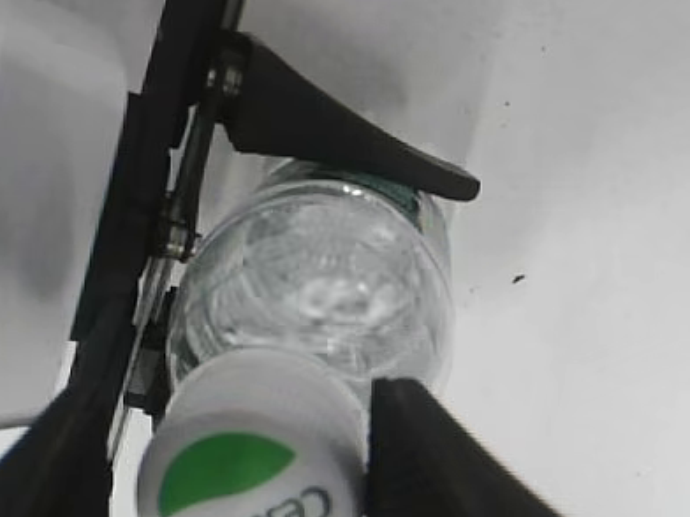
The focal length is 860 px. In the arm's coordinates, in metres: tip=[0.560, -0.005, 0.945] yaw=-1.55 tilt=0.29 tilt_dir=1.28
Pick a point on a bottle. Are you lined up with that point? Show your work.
Bottle: pixel (331, 271)
Spot straight below the gripper: (239, 445)
Gap right in the picture ≈ 0.003 m
Gap up in the picture ≈ 0.007 m
Picture right, in the arm's axes = (cos(yaw), sin(yaw)) = (cos(-1.55), sin(-1.55)) = (0.021, -1.000)
Picture up, in the arm's axes = (-sin(yaw), cos(yaw)) = (1.000, 0.021)
Move = gap right × picture right + gap up × picture up = 0.003 × (0.021, -1.000) + 0.007 × (1.000, 0.021) = (0.007, -0.003) m
Goal = tip + move = (0.560, -0.005) + (0.007, -0.003) = (0.567, -0.008) m
Distance to move = √(0.007² + (-0.003)²) = 0.008 m
Lined up (within 0.02 m)? 0.008 < 0.02, so yes
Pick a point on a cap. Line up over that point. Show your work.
Cap: pixel (247, 505)
Spot straight below the gripper: (239, 445)
Gap right in the picture ≈ 0.004 m
Gap up in the picture ≈ -0.001 m
Picture right, in the arm's axes = (cos(yaw), sin(yaw)) = (cos(-1.55), sin(-1.55)) = (0.021, -1.000)
Picture up, in the arm's axes = (-sin(yaw), cos(yaw)) = (1.000, 0.021)
Move = gap right × picture right + gap up × picture up = 0.004 × (0.021, -1.000) + (-0.001) × (1.000, 0.021) = (-0.001, -0.004) m
Goal = tip + move = (0.560, -0.005) + (-0.001, -0.004) = (0.559, -0.009) m
Distance to move = √((-0.001)² + (-0.004)²) = 0.004 m
Lined up before moving (within 0.02 m)? 0.004 < 0.02, so yes
